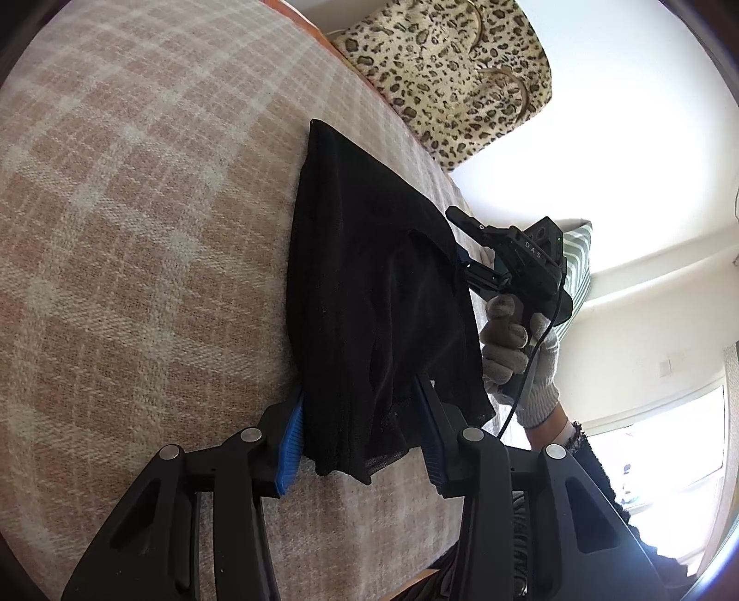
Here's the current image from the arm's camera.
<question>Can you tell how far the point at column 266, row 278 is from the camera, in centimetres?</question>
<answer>about 12.1 cm</answer>
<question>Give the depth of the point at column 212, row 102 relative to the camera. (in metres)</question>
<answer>about 0.113 m</answer>
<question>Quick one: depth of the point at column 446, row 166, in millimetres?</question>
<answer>about 514 mm</answer>
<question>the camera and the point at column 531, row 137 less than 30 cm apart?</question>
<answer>no</answer>
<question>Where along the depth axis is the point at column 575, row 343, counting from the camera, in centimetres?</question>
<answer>about 130.8 cm</answer>
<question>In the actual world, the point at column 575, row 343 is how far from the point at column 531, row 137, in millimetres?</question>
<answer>about 1282 mm</answer>
